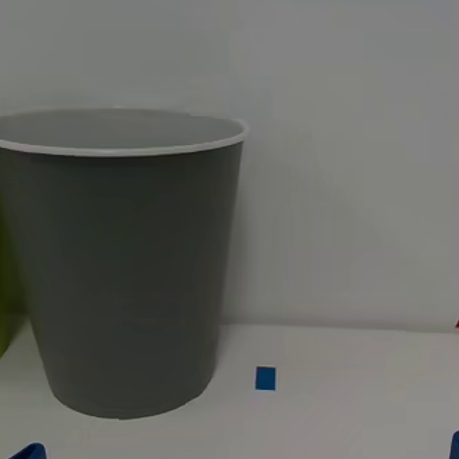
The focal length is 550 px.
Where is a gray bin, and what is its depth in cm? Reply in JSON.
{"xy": [126, 267], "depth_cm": 38.1}
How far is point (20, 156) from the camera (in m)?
0.339
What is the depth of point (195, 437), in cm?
44.0
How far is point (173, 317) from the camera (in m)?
0.421
